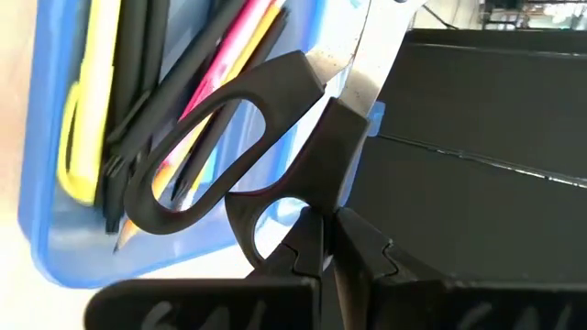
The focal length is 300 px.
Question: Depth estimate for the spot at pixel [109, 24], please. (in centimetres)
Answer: 12.0 centimetres

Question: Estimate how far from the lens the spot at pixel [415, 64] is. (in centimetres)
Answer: 207.8 centimetres

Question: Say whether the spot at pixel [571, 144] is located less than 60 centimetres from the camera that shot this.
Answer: no

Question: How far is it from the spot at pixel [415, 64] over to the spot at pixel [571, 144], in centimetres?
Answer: 107.3 centimetres

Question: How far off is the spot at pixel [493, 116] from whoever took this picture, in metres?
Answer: 1.542 metres

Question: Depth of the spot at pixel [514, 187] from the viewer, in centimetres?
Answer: 129.8 centimetres

